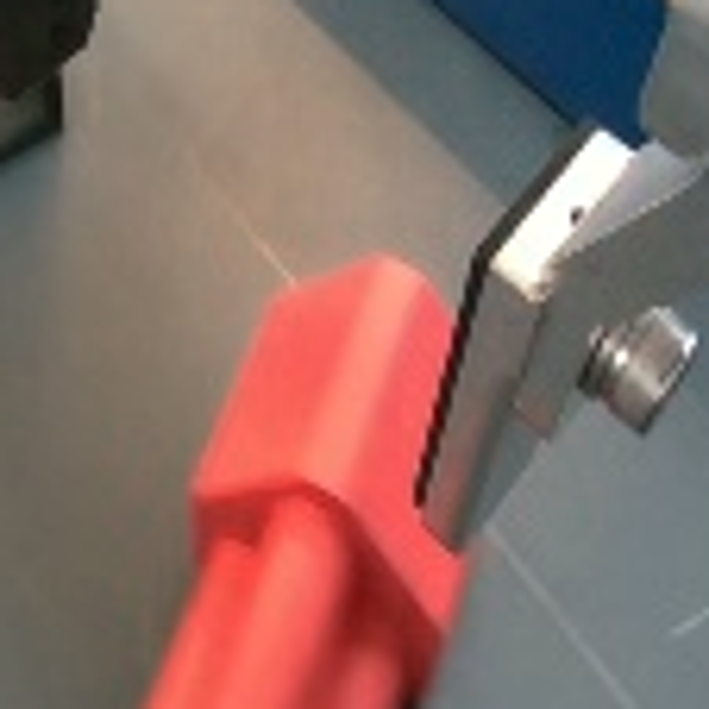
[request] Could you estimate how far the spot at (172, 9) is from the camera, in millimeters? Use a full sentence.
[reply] Seen from the camera, the spot at (172, 9) lies at a depth of 307 millimeters.
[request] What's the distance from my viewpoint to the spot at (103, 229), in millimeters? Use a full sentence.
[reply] The spot at (103, 229) sits 258 millimeters from the camera.
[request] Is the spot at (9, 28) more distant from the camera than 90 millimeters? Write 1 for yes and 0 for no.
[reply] 1
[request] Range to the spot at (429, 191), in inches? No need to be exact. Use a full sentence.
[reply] Seen from the camera, the spot at (429, 191) lies at a depth of 11 inches.
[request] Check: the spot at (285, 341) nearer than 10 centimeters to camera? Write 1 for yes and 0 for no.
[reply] 0
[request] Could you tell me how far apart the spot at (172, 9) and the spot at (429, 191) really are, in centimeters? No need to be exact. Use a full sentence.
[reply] The estimated distance from the spot at (429, 191) to the spot at (172, 9) is 9 centimeters.
